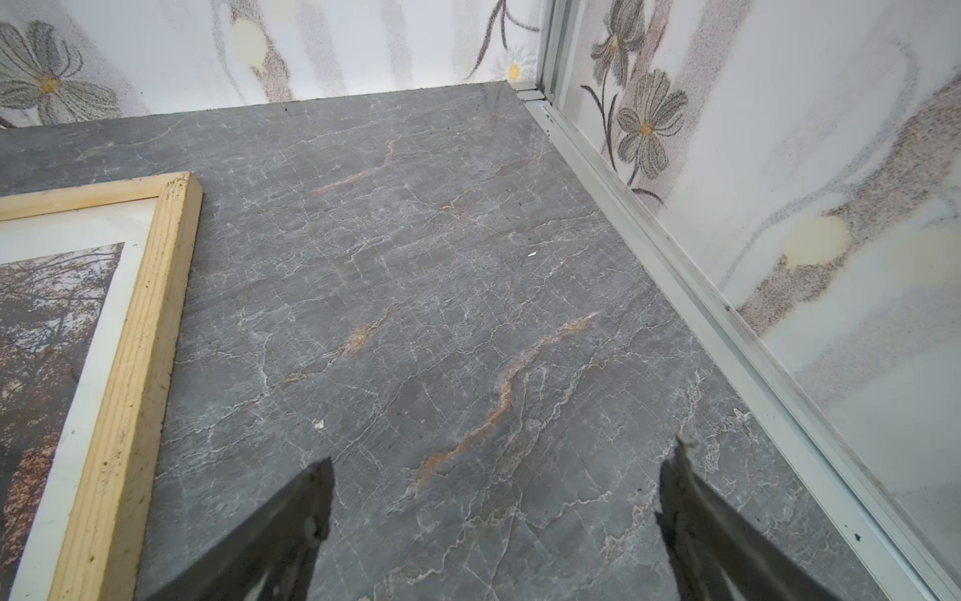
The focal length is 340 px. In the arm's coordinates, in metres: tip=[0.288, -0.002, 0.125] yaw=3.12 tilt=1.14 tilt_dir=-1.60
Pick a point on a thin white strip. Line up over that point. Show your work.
Thin white strip: at (862, 520)
Where the gripper would land: (483, 530)
Error right in the image ≈ 0.242 m
Error up in the image ≈ 0.006 m
Image right, in the arm's axes = (cos(yaw), sin(yaw)) = (cos(3.12), sin(3.12)) = (-1.000, 0.022)
Image up, in the arm's axes = (-sin(yaw), cos(yaw)) = (-0.022, -1.000)
Move = error right × image right + error up × image up = 0.242 × (-1.000, 0.022) + 0.006 × (-0.022, -1.000) = (-0.242, -0.001) m
Target = tip + move = (0.288, -0.002) + (-0.242, -0.001) = (0.046, -0.003) m
Length of the move = √((-0.242)² + (-0.001)²) = 0.242 m
Lined up before moving (within 0.02 m)? 0.242 ≥ 0.02, so no
